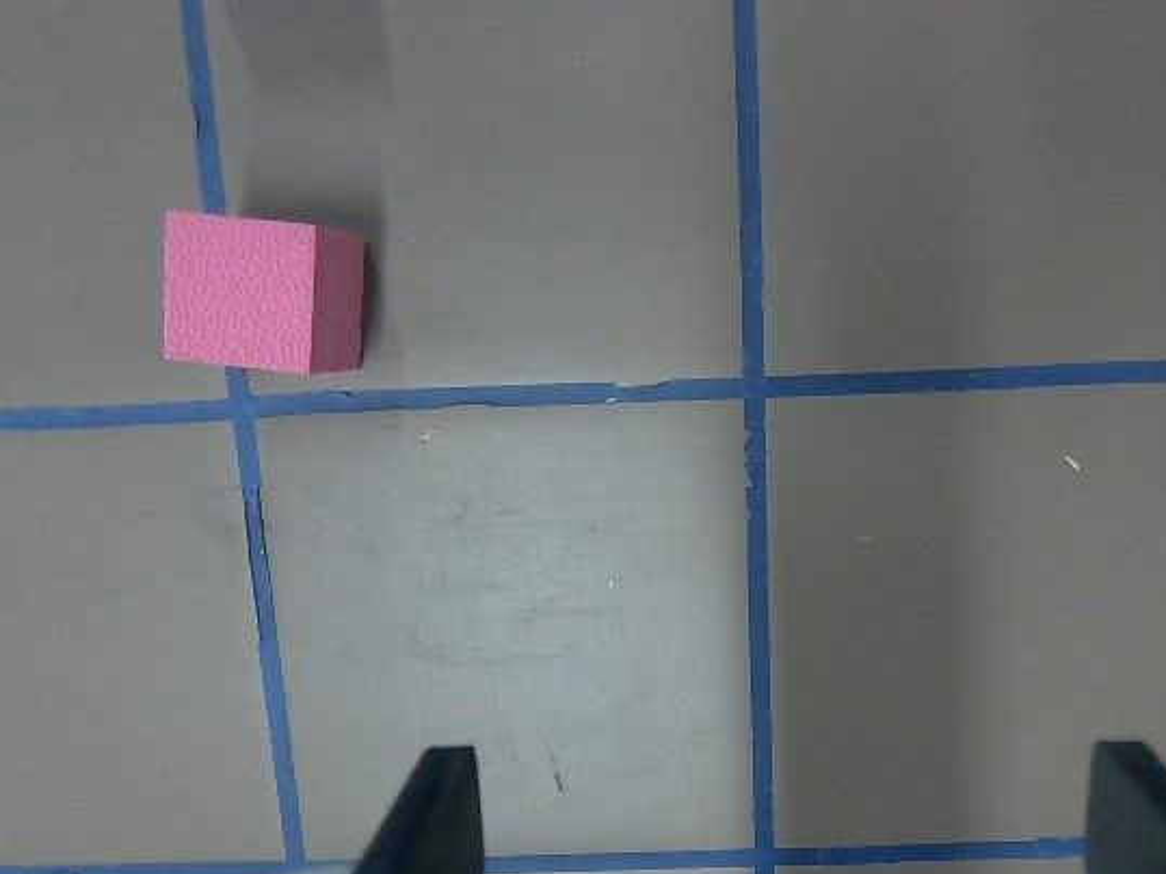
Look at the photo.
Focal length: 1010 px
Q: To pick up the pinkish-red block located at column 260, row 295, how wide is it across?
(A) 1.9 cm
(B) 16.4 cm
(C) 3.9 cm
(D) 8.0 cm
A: D
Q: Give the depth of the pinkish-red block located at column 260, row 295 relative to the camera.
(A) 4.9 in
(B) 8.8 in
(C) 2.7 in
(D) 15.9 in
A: D
